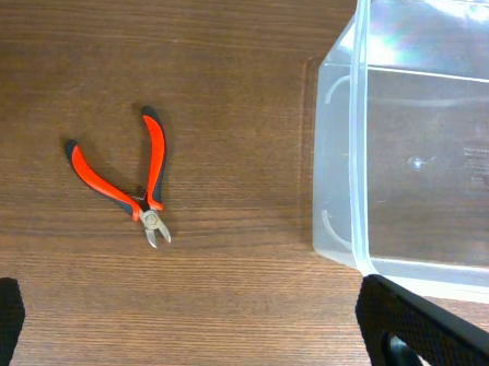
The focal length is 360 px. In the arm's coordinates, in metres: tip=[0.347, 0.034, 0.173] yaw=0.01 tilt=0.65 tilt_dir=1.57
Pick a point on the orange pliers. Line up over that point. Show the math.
Orange pliers: at (141, 211)
Going straight down, the gripper lands at: (188, 259)
Offset right in the picture: about -0.036 m
Offset up in the picture: about 0.036 m
Picture right, in the arm's axes = (cos(yaw), sin(yaw)) = (cos(0.01), sin(0.01)) = (1.000, 0.010)
Picture up, in the arm's axes = (-sin(yaw), cos(yaw)) = (-0.010, 1.000)
Move = offset right * picture right + offset up * picture up = -0.036 * (1.000, 0.010) + 0.036 * (-0.010, 1.000) = (-0.036, 0.036) m
Target = tip + move = (0.347, 0.034) + (-0.036, 0.036) = (0.311, 0.070) m
Distance to move = sqrt((-0.036)^2 + 0.036^2) = 0.051 m
Lined up before moving (within 0.02 m)? 0.051 >= 0.02, so no
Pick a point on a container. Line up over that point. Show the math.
Container: at (428, 156)
Going straight down, the gripper lands at: (188, 259)
Offset right in the picture: about 0.199 m
Offset up in the picture: about 0.085 m
Picture right, in the arm's axes = (cos(yaw), sin(yaw)) = (cos(0.01), sin(0.01)) = (1.000, 0.010)
Picture up, in the arm's axes = (-sin(yaw), cos(yaw)) = (-0.010, 1.000)
Move = offset right * picture right + offset up * picture up = 0.199 * (1.000, 0.010) + 0.085 * (-0.010, 1.000) = (0.198, 0.087) m
Target = tip + move = (0.347, 0.034) + (0.198, 0.087) = (0.545, 0.121) m
Distance to move = sqrt(0.198^2 + 0.087^2) = 0.216 m
Lined up before moving (within 0.02 m)? 0.216 >= 0.02, so no
